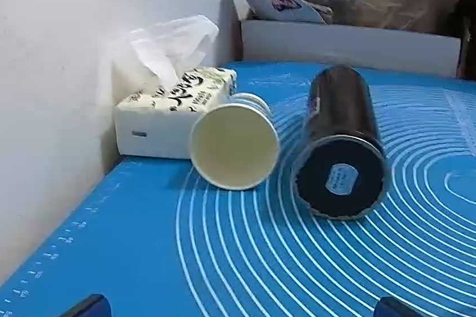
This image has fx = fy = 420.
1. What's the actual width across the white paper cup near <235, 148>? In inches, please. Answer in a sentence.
To grasp the white paper cup near <235, 148>, the gripper must open about 2.8 inches.
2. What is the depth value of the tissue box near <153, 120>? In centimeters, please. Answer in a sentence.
The tissue box near <153, 120> sits 37.1 centimeters from the camera.
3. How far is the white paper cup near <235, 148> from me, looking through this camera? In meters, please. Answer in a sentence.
Measured from the camera, the white paper cup near <235, 148> is 0.329 meters away.
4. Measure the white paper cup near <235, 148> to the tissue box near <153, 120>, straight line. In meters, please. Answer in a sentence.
A string stretched from the white paper cup near <235, 148> to the tissue box near <153, 120> would measure 0.091 meters.
